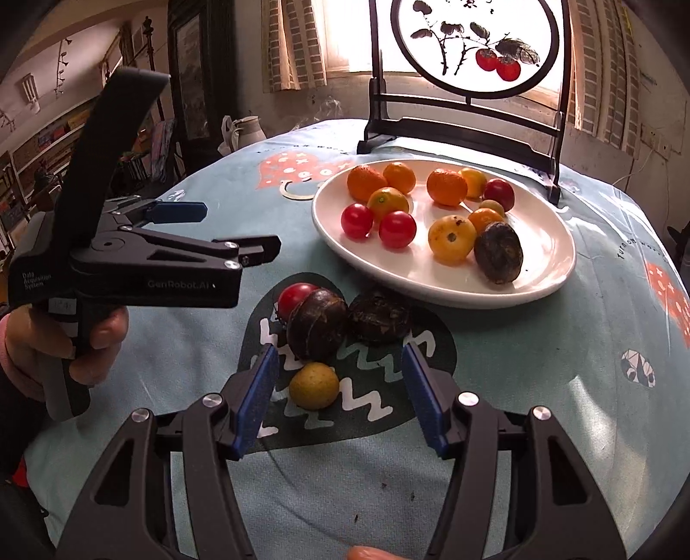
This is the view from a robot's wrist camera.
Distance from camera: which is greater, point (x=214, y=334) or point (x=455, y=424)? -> point (x=214, y=334)
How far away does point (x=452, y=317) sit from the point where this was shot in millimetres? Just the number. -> 175
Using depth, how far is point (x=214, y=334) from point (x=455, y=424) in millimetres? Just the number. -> 169
